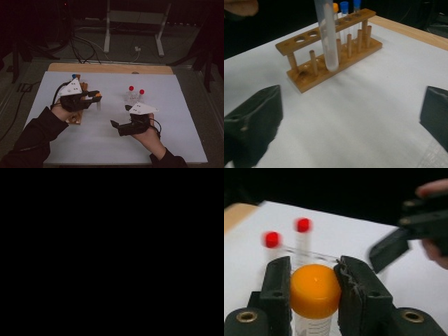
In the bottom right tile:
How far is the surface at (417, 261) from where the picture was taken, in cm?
48.3
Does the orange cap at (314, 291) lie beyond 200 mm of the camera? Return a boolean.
false
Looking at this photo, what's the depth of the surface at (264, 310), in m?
0.071
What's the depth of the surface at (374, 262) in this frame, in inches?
8.4
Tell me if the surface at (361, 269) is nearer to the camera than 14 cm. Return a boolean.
true
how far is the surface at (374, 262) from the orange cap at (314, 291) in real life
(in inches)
5.3
